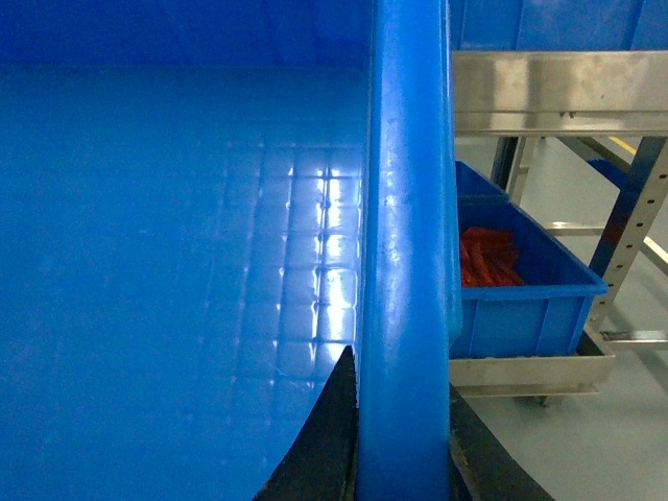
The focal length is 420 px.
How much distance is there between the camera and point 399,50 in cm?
9.5

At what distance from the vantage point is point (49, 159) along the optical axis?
0.27m

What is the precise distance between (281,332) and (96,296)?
0.371 ft

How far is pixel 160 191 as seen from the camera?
0.866ft

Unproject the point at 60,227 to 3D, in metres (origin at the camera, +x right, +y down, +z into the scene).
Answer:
(-0.175, -0.020, 0.258)

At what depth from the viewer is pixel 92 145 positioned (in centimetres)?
27.4

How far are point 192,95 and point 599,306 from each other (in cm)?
93.4

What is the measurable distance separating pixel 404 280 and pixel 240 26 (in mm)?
245

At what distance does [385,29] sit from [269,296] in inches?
6.65

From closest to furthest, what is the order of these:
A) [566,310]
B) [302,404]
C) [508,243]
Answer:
[302,404]
[566,310]
[508,243]

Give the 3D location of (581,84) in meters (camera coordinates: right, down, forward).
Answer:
(0.304, -0.222, 0.526)

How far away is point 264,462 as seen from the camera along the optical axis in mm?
204

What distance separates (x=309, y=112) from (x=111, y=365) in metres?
0.19

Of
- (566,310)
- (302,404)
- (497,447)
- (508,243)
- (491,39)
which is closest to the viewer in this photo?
(497,447)

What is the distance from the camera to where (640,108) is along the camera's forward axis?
0.55 metres

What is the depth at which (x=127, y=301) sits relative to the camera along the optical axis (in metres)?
0.24

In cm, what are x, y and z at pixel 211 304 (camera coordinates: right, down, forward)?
(-7.5, 2.6, 24.0)

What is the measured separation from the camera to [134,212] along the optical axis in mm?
260

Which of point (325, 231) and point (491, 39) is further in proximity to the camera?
point (491, 39)

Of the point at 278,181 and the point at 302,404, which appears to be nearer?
the point at 302,404

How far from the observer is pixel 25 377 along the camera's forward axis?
0.754 ft

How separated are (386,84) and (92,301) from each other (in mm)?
226

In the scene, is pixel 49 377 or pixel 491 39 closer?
pixel 49 377
